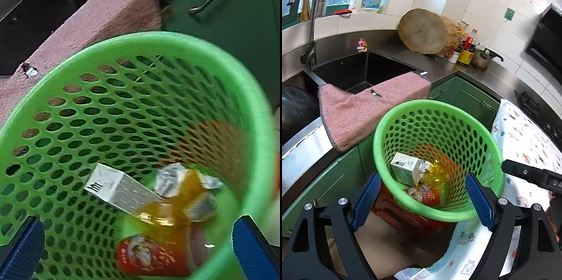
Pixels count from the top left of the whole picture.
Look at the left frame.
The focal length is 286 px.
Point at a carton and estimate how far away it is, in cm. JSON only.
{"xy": [118, 188], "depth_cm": 33.5}
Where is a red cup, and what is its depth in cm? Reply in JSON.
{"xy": [151, 255], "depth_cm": 33.0}
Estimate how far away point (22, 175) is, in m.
0.30
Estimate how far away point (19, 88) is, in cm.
36.9
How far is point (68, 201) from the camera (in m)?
0.36
